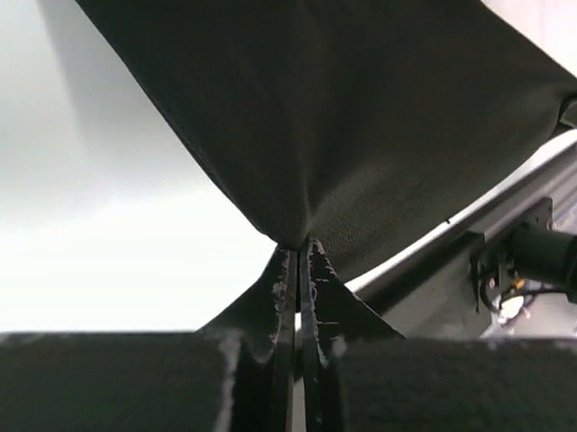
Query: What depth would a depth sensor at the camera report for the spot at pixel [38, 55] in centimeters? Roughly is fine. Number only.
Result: 19
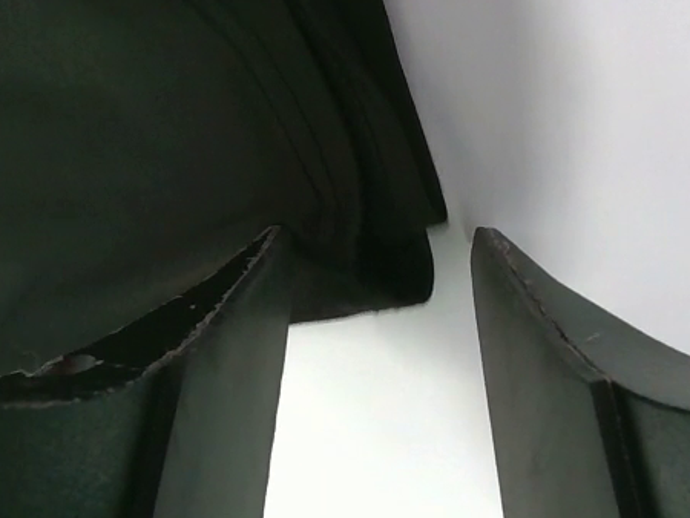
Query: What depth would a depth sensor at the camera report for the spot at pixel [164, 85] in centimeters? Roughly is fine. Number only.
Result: 16
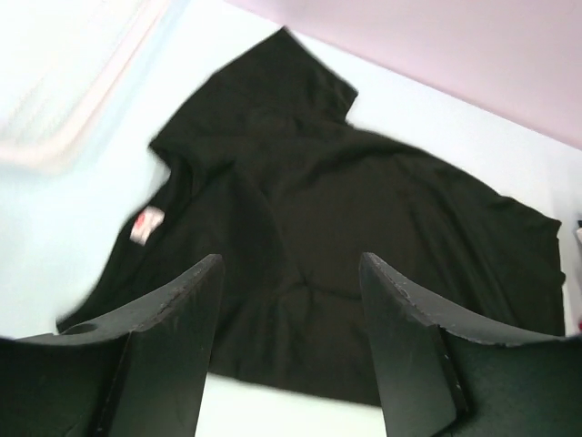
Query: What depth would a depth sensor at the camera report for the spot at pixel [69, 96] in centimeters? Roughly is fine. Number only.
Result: 38
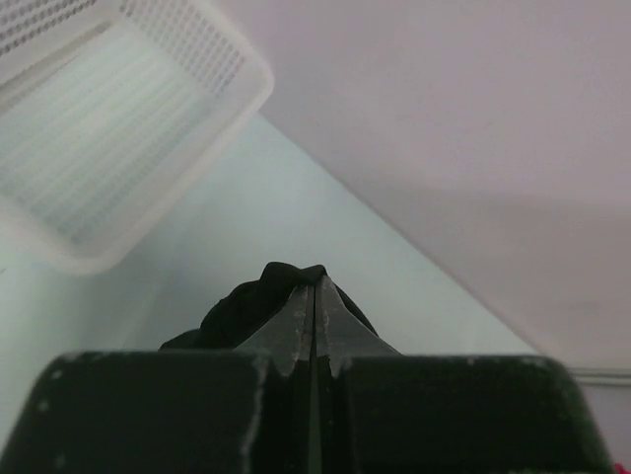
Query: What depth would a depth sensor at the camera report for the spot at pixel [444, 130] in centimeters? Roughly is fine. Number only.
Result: 50
